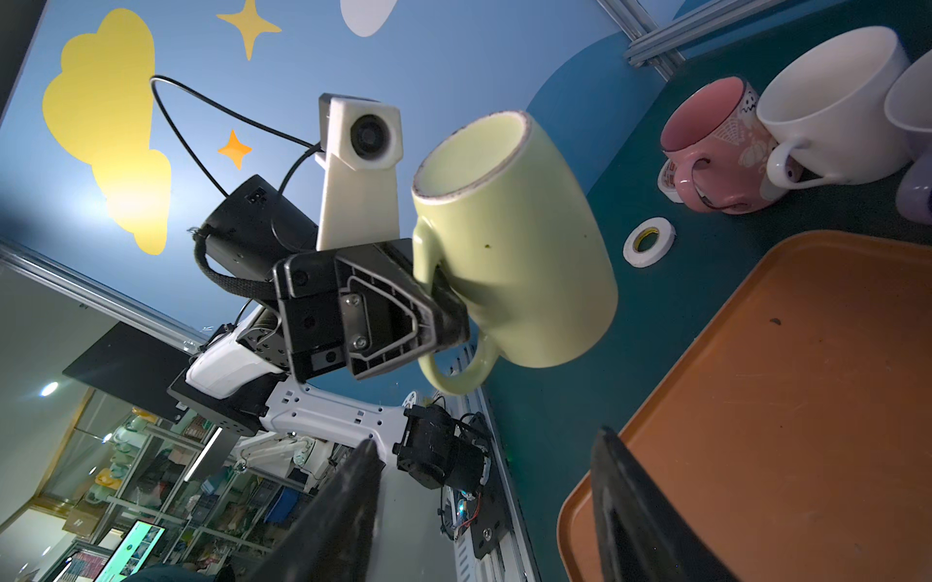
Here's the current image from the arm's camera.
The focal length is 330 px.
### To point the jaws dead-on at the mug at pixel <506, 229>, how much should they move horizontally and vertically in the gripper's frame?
1.3 centimeters to the right, 4.7 centimeters up

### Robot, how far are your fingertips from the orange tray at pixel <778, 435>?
29.4 centimeters

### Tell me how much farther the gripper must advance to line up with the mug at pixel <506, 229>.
5.2 centimeters

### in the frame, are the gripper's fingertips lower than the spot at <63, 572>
no

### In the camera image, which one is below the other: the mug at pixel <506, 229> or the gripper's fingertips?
the gripper's fingertips

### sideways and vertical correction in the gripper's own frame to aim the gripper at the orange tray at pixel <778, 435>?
23.8 centimeters to the right, 13.0 centimeters down

